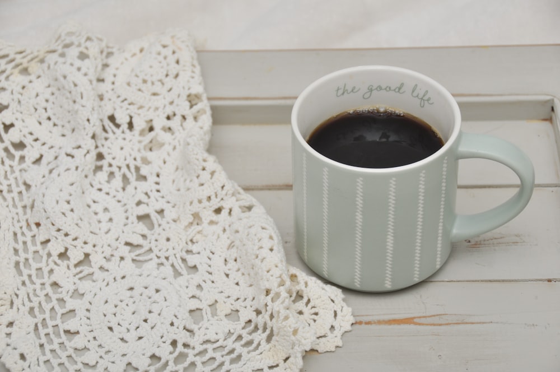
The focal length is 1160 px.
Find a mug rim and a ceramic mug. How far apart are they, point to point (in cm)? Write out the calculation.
Mug rim: pixel (386, 68), depth ~ 65.1 cm
Ceramic mug: pixel (392, 198), depth ~ 59.7 cm
Offset across the image ~ 7.2 cm
Depth offset = 65.1 - 59.7 = 5.4 cm
Straight-line distance = sqrt(offset across the image**2 + depth offset**2) = sqrt(7.2**2 + 5.4**2) = 9.0 cm
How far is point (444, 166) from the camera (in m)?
0.602
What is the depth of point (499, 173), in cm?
71.8
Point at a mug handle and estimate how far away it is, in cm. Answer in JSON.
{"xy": [508, 206], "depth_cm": 63.4}
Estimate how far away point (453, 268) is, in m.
0.660
